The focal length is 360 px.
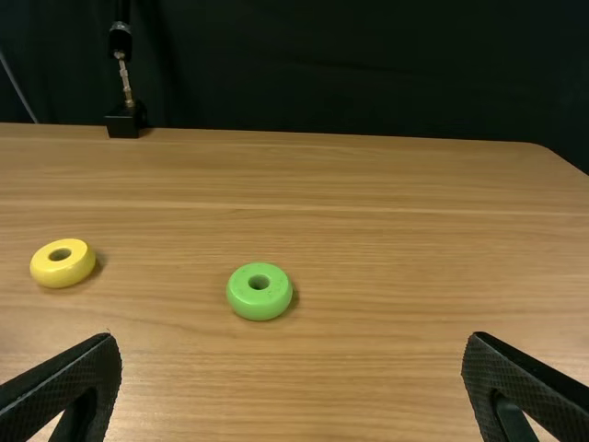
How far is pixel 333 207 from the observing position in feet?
1.372

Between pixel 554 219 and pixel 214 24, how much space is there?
1.869 feet

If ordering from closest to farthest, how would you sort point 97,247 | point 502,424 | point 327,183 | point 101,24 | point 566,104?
point 502,424
point 97,247
point 327,183
point 101,24
point 566,104

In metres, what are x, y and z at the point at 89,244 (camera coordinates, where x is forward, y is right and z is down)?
(0.347, -0.194, 0.021)

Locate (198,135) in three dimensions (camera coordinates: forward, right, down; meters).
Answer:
(0.571, -0.144, -0.139)

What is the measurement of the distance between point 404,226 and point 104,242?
0.313 meters

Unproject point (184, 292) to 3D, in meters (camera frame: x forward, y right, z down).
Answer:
(0.302, -0.088, 0.059)

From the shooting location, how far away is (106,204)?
0.403 m

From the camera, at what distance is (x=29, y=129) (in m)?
0.567

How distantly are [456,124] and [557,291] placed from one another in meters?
0.419

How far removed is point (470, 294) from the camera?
0.316 m

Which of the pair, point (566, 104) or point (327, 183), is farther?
point (566, 104)

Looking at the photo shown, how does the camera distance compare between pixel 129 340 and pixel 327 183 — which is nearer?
pixel 129 340

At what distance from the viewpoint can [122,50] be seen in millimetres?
532

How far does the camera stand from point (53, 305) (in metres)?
0.284

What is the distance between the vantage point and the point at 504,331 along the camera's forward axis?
0.284m

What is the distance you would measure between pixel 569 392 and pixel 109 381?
0.099 m

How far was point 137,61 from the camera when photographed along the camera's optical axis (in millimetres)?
624

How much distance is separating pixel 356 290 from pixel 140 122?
45.0cm

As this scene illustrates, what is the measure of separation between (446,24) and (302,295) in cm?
52.2

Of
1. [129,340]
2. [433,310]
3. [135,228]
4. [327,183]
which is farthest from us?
[327,183]

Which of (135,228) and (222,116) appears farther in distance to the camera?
(222,116)

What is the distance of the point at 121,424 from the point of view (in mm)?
214
